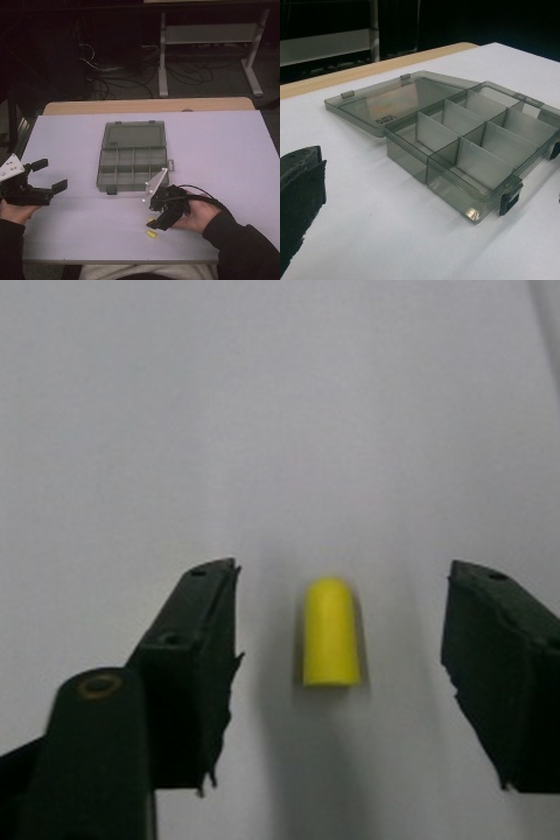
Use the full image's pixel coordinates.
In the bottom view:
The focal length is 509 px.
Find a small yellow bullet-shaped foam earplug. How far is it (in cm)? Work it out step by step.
Position in the image: (330, 631)
Edge pixels: (331, 579), (331, 684)
Span in pixels = 684 − 579 = 105 px
Real span ≈ 2.4 cm
Depth = focal length × real span ÷ span in pixels = 509 × 2.4 ÷ 105 = 11.6 cm
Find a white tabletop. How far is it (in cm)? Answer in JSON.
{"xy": [264, 421], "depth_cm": 13.5}
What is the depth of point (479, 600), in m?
0.08
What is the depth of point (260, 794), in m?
0.12
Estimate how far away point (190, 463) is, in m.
0.13
